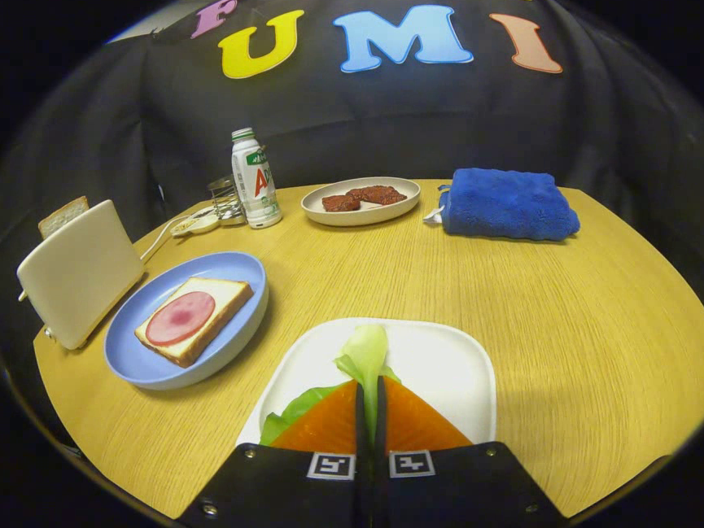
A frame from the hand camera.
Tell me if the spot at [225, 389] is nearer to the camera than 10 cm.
No.
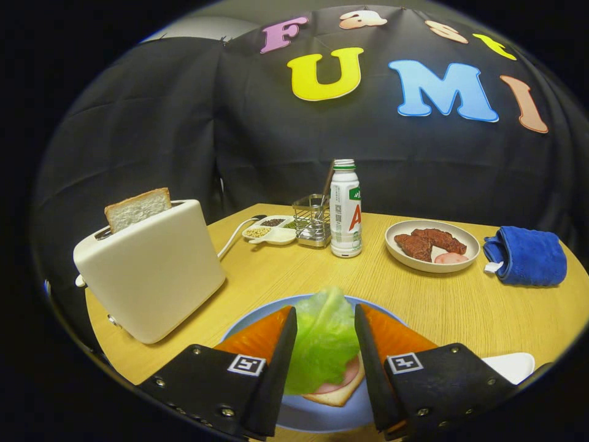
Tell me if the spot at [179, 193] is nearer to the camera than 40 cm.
No.
